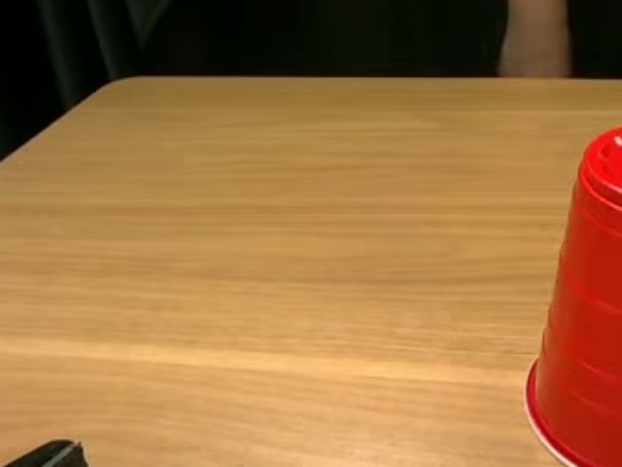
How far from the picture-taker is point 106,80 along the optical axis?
0.78 metres

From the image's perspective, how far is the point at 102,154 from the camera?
1.830 ft

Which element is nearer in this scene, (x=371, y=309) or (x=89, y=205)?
(x=371, y=309)

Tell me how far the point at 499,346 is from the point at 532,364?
1.9cm

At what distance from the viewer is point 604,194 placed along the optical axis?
221mm

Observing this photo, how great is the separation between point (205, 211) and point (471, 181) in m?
0.17

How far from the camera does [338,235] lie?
0.42 meters

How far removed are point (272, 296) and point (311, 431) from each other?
0.320 ft

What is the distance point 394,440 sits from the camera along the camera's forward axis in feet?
0.95

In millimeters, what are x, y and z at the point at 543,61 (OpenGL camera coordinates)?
(205, 153, -618)

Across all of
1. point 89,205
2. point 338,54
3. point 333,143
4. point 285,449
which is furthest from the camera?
point 338,54

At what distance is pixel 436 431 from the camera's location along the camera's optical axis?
289 millimetres

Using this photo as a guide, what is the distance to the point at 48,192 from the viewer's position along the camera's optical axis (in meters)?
0.52

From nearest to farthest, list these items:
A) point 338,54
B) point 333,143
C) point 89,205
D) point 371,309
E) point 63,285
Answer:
point 371,309, point 63,285, point 89,205, point 333,143, point 338,54

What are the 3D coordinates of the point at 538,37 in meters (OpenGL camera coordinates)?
(0.198, 0.172, -0.609)

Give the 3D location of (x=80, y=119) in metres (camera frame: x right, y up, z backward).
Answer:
(-0.184, 0.093, -0.619)

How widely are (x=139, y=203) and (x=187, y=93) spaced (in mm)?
185

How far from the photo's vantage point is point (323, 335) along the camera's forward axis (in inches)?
13.81

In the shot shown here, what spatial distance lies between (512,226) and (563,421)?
16.0cm

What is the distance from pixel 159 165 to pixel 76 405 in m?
0.23

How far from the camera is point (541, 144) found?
0.48m

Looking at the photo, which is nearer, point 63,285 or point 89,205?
point 63,285

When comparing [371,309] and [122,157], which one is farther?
[122,157]
